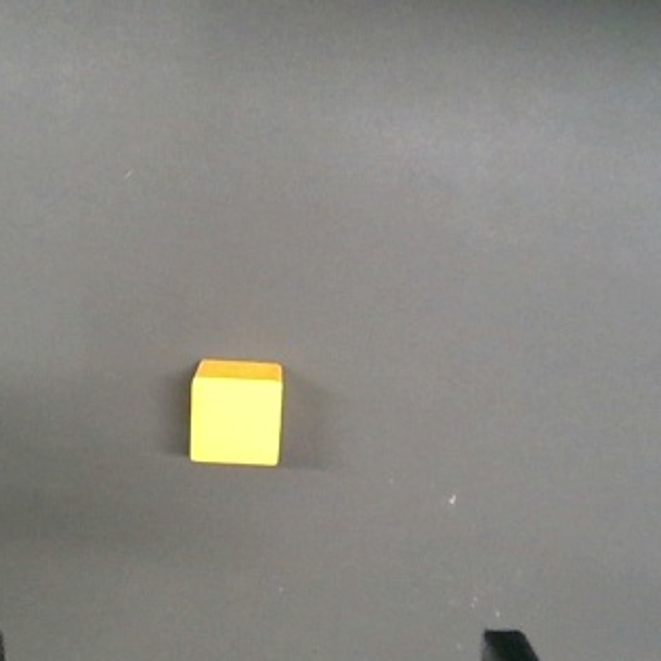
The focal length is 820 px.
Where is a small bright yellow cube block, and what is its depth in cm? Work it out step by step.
Location: (236, 395)
Edge pixels: (192, 410), (280, 414)
Apparent span = sqrt((280 - 192)^2 + (414 - 410)^2) = 88 px
Real span ≈ 5.0 cm
Distance = focal length * real span / apparent span = 820 * 5.0 / 88 = 46.6 cm
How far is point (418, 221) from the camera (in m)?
0.485
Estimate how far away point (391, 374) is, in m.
0.504
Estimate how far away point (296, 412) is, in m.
0.508
